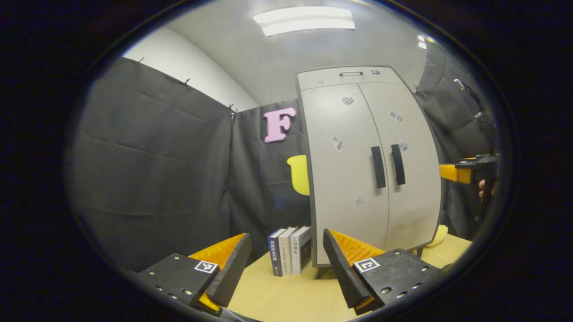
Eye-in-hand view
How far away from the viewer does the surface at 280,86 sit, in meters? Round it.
From where the picture was taken, the surface at 280,86 is about 2.62 m away.
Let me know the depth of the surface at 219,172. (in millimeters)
The surface at 219,172 appears at a camera distance of 1173 mm.
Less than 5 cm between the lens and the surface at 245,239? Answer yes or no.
No.
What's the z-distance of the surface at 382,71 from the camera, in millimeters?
The surface at 382,71 appears at a camera distance of 454 mm.
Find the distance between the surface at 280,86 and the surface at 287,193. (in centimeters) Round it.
The surface at 280,86 and the surface at 287,193 are 258 cm apart.
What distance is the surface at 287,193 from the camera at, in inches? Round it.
From where the picture was taken, the surface at 287,193 is about 47 in away.
